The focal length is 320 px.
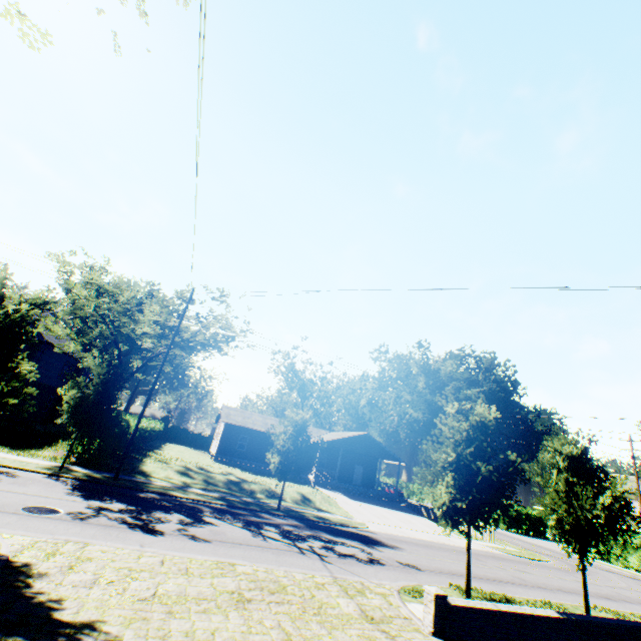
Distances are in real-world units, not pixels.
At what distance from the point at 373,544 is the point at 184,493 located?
1083 cm

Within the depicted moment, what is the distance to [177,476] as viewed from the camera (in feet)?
76.3

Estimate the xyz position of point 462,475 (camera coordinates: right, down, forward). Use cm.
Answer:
(549, 599, 1241)

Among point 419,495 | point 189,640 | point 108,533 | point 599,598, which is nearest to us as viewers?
point 189,640

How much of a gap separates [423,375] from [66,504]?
74928mm

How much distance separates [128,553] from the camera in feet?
29.1

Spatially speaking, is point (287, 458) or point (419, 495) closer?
point (287, 458)

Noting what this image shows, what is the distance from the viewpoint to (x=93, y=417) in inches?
694

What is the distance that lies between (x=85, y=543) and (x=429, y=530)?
25.7 metres

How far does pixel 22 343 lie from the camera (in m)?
8.73

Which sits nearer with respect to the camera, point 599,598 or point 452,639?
point 452,639

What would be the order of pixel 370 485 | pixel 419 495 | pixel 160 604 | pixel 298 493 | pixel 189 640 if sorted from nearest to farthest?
pixel 189 640 → pixel 160 604 → pixel 298 493 → pixel 370 485 → pixel 419 495

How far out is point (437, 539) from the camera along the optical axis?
74.7 feet

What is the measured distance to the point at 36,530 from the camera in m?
9.02

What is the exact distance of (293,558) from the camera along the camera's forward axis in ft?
38.3

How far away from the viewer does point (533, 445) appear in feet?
233

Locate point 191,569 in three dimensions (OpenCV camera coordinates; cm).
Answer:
(-348, 673, 867)

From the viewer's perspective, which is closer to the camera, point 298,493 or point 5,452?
point 5,452

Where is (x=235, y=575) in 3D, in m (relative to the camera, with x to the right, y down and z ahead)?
(-2.35, 7.08, 8.91)

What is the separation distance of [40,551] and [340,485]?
30.2 metres

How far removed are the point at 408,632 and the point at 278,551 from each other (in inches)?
223

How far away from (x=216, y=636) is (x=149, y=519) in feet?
27.1

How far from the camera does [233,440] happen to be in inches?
1435
